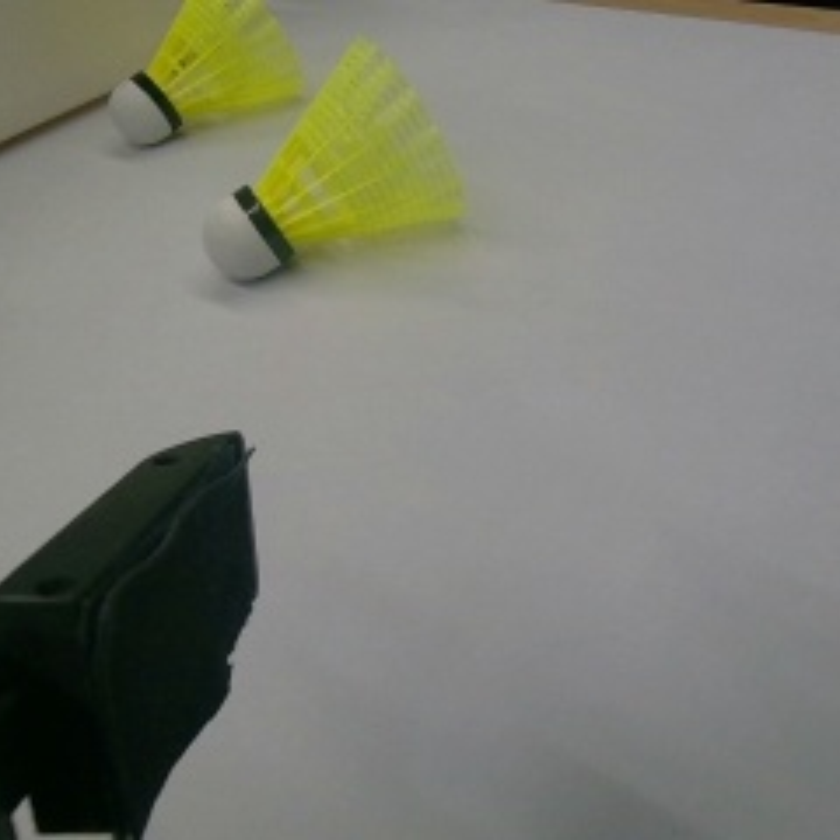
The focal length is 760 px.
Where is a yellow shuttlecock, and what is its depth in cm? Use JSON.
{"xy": [225, 64], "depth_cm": 32.5}
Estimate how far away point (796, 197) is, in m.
0.27
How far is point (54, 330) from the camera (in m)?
0.24
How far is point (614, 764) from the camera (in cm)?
13.4
